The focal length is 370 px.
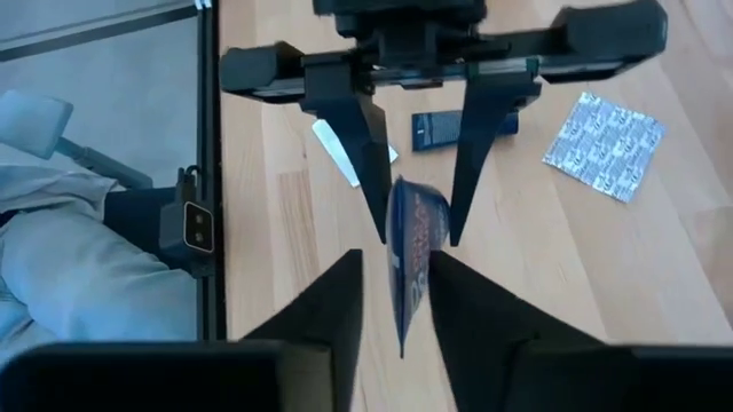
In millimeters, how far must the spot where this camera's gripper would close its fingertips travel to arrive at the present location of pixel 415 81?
105

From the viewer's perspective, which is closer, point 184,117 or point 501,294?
point 501,294

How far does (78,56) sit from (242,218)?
1.84 m

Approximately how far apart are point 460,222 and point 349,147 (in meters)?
0.06

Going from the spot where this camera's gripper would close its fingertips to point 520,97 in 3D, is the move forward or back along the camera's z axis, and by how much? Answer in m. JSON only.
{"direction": "forward", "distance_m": 0.041}

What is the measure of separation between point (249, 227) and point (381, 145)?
0.24 m

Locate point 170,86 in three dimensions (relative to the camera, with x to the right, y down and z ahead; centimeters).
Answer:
(-80.0, -48.6, 151.4)

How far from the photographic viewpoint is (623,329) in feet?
1.00

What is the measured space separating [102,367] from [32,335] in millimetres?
698

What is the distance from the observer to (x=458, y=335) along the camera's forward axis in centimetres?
8.1

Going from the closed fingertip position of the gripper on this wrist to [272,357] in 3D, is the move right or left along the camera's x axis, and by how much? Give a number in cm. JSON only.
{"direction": "left", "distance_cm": 1.9}

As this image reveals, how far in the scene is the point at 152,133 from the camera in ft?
4.75

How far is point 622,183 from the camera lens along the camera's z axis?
0.34 metres

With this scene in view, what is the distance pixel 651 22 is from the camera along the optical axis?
129mm

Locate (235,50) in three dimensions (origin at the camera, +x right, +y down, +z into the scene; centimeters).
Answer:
(-6.0, -7.1, 17.0)

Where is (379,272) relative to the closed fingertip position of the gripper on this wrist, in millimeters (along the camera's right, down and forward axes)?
(3, 45, 239)

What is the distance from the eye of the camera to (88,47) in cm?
165.4

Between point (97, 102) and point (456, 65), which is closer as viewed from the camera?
point (456, 65)

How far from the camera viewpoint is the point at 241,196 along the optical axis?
1.293 ft

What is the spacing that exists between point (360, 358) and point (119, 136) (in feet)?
5.09

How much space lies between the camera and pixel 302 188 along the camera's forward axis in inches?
15.22

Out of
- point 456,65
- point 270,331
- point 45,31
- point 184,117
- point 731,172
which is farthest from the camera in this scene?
point 45,31

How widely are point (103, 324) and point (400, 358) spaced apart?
351 millimetres

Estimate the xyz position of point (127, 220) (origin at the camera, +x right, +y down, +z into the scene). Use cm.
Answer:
(-47.5, 3.1, 73.7)

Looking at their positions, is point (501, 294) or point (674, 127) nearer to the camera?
point (501, 294)

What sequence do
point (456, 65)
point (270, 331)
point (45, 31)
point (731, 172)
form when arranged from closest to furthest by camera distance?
point (270, 331), point (456, 65), point (731, 172), point (45, 31)

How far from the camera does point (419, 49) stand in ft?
0.51
